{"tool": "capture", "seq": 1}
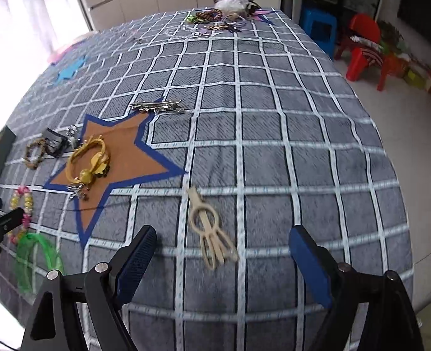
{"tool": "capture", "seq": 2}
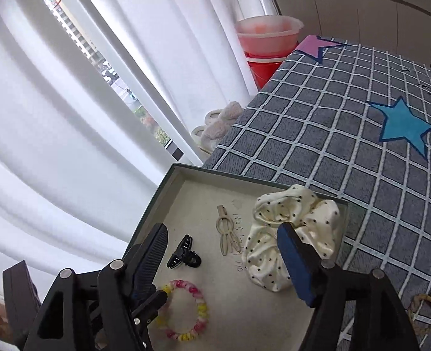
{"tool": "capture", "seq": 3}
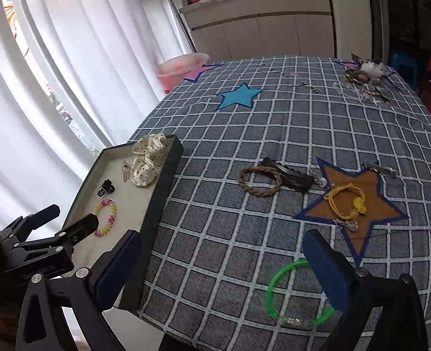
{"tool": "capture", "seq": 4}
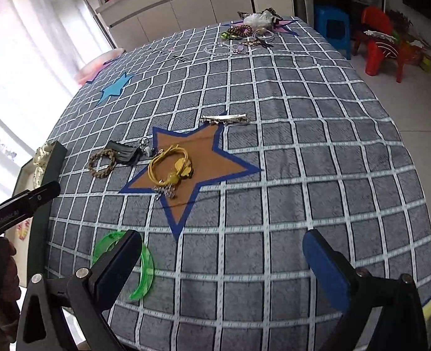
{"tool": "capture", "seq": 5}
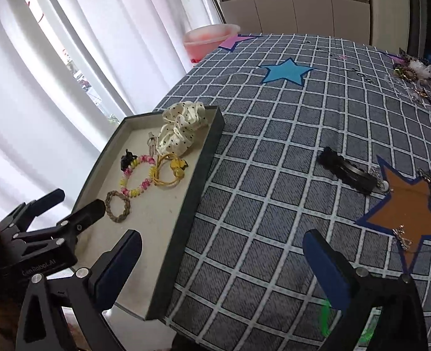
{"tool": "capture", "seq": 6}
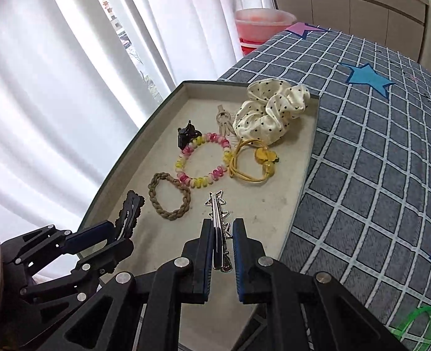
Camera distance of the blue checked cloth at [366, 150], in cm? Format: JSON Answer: {"value_cm": 17.6}
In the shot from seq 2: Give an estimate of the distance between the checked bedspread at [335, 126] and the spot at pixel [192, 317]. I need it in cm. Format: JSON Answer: {"value_cm": 29.4}
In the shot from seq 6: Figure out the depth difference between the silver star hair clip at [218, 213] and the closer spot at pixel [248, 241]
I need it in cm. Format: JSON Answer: {"value_cm": 3.8}
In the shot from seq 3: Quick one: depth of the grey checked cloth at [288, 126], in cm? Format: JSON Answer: {"value_cm": 31.1}
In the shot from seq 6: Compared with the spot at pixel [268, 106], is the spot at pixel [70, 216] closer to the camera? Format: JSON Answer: {"value": false}
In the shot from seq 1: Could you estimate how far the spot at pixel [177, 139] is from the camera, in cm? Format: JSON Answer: {"value_cm": 16.0}
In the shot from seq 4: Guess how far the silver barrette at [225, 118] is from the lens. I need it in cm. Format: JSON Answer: {"value_cm": 22.9}
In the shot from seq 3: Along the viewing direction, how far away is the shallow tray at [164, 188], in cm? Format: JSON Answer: {"value_cm": 29.0}
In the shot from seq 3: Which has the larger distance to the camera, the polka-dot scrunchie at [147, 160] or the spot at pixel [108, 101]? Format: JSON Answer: {"value": "spot at pixel [108, 101]"}
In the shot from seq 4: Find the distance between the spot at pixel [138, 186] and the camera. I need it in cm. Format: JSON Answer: {"value_cm": 21.5}
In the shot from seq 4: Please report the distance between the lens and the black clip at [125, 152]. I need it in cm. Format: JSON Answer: {"value_cm": 24.2}
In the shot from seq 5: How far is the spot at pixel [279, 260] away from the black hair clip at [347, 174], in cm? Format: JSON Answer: {"value_cm": 12.4}
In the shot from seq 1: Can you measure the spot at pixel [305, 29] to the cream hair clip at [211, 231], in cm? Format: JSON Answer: {"value_cm": 158.0}
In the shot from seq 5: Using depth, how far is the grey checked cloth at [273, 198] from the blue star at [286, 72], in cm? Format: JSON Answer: {"value_cm": 28.3}
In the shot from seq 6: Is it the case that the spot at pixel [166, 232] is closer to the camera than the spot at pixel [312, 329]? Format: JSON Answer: {"value": false}
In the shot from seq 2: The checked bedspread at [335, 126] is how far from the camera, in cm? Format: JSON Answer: {"value_cm": 21.8}
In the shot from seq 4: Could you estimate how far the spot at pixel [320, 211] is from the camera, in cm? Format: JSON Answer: {"value_cm": 15.1}
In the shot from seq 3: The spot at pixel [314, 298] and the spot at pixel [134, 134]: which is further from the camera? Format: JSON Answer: {"value": "spot at pixel [134, 134]"}
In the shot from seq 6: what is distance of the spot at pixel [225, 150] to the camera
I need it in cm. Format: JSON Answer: {"value_cm": 21.9}
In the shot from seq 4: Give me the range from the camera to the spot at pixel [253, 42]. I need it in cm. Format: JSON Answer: {"value_cm": 33.6}
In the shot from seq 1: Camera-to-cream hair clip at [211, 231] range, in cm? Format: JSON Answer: {"value_cm": 11.9}
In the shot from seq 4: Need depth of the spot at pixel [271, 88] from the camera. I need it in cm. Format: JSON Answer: {"value_cm": 24.5}
